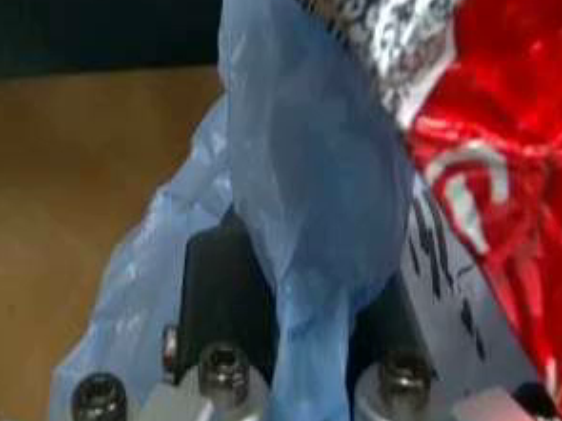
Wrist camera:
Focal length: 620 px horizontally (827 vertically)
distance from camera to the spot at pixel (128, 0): 17 cm.
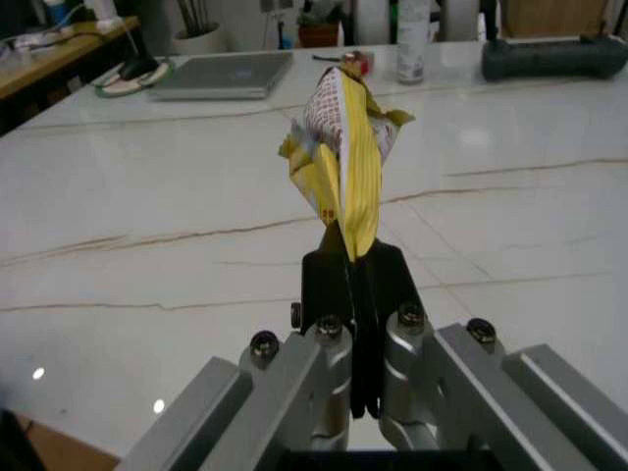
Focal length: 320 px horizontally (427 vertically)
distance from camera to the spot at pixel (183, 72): 79 cm.
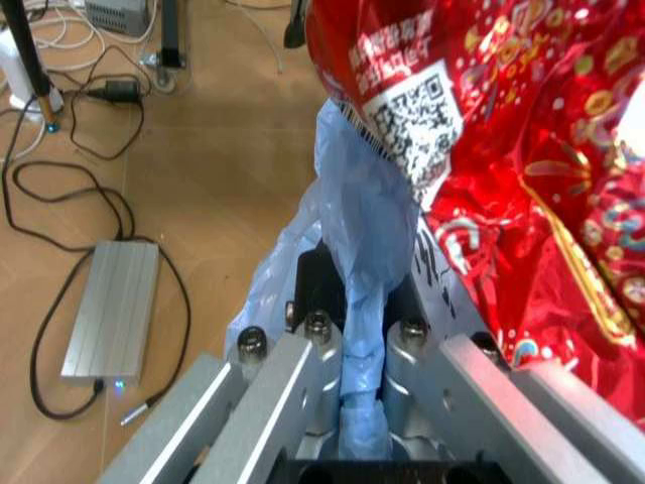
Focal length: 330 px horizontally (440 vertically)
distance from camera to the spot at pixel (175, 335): 76 cm.
